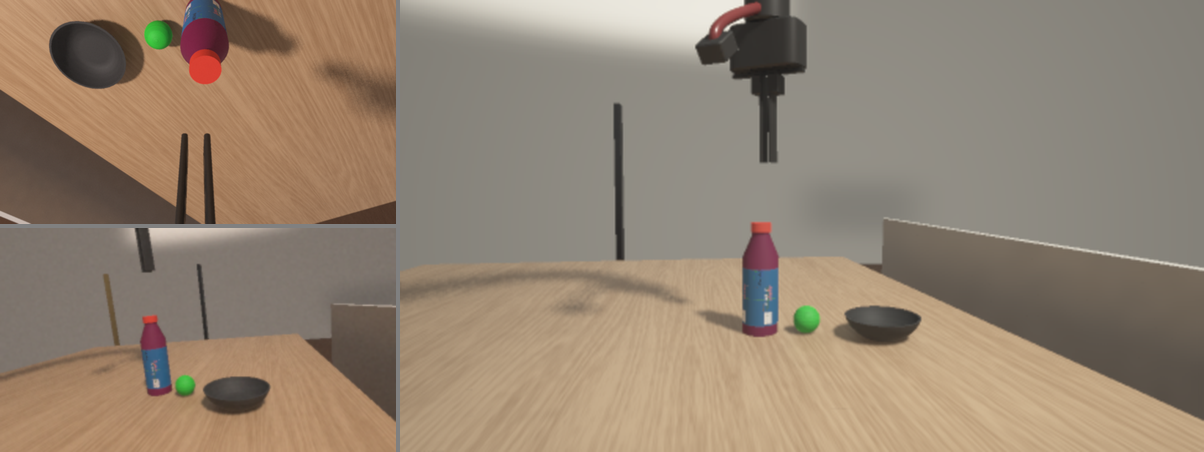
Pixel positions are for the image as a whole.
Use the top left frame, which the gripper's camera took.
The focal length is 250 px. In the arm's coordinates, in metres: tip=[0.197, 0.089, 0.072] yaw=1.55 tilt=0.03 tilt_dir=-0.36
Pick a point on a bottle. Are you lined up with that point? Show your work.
Bottle: pixel (204, 40)
Going straight down, the gripper lands at: (197, 77)
Error right in the picture ≈ 0.006 m
Error up in the picture ≈ 0.025 m
Picture right, in the arm's axes = (cos(yaw), sin(yaw)) = (cos(1.55), sin(1.55)) = (0.021, 1.000)
Picture up, in the arm's axes = (-sin(yaw), cos(yaw)) = (-1.000, 0.021)
Move = error right × picture right + error up × picture up = 0.006 × (0.021, 1.000) + 0.025 × (-1.000, 0.021) = (-0.025, 0.007) m
New position = tip + move = (0.197, 0.089) + (-0.025, 0.007) = (0.172, 0.096) m
Distance to move = √((-0.025)² + 0.007²) = 0.026 m
Lined up (within 0.02 m)? 0.026 ≥ 0.02, so no
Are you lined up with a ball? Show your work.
Ball: pixel (158, 34)
Going straight down, the gripper lands at: (197, 77)
Error right in the picture ≈ -0.054 m
Error up in the picture ≈ -0.008 m (measured parallel to the ground, though from here the point appears above the landing spot)
Picture right, in the arm's axes = (cos(yaw), sin(yaw)) = (cos(1.55), sin(1.55)) = (0.021, 1.000)
Picture up, in the arm's axes = (-sin(yaw), cos(yaw)) = (-1.000, 0.021)
Move = error right × picture right + error up × picture up = -0.054 × (0.021, 1.000) + (-0.008) × (-1.000, 0.021) = (0.007, -0.054) m
New position = tip + move = (0.197, 0.089) + (0.007, -0.054) = (0.204, 0.035) m
Distance to move = √(0.007² + (-0.054)²) = 0.054 m
Lined up (within 0.02 m)? 0.054 ≥ 0.02, so no
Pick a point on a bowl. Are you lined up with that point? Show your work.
Bowl: pixel (87, 54)
Going straight down, the gripper lands at: (197, 77)
Error right in the picture ≈ -0.175 m
Error up in the picture ≈ -0.057 m (measured parallel to the ground, though from here the point appears above the landing spot)
Picture right, in the arm's axes = (cos(yaw), sin(yaw)) = (cos(1.55), sin(1.55)) = (0.021, 1.000)
Picture up, in the arm's axes = (-sin(yaw), cos(yaw)) = (-1.000, 0.021)
Move = error right × picture right + error up × picture up = -0.175 × (0.021, 1.000) + (-0.057) × (-1.000, 0.021) = (0.053, -0.176) m
New position = tip + move = (0.197, 0.089) + (0.053, -0.176) = (0.250, -0.087) m
Distance to move = √(0.053² + (-0.176)²) = 0.184 m
Lined up (within 0.02 m)? 0.184 ≥ 0.02, so no
